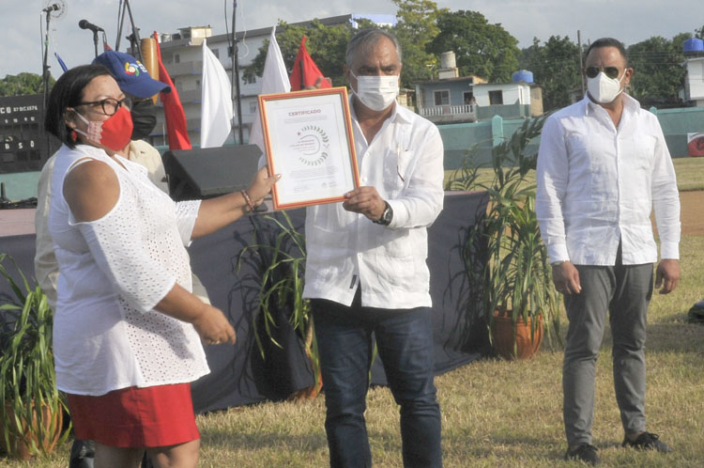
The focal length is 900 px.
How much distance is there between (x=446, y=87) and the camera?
227ft

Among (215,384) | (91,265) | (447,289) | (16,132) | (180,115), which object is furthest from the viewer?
(16,132)

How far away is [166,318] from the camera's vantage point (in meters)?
2.55

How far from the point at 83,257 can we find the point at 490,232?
4349 mm

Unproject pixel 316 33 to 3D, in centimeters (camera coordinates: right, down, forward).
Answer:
(-262, -1494, 6738)

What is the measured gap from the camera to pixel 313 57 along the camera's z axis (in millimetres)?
68562

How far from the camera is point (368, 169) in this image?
10.9ft

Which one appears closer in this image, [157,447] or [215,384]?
[157,447]

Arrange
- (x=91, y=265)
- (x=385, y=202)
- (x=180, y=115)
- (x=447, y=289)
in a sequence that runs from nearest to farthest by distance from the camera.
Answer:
(x=91, y=265) → (x=385, y=202) → (x=447, y=289) → (x=180, y=115)

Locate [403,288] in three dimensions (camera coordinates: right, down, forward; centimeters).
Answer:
(18, 19, 326)

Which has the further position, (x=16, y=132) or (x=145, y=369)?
(x=16, y=132)

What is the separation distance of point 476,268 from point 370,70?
3309mm

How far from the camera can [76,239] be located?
2.46 m

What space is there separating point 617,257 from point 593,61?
2.93 feet

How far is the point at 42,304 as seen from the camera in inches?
175

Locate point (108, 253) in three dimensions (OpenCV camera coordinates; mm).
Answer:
(-644, 51, 2391)

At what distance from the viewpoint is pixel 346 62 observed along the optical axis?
3395 millimetres

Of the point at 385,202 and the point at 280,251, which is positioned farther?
the point at 280,251

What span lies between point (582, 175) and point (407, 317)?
1.23 m

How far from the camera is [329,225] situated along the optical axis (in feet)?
10.9

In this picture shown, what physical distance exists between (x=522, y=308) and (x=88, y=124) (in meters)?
4.37

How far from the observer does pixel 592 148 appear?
3.99m

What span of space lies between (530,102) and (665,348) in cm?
6761
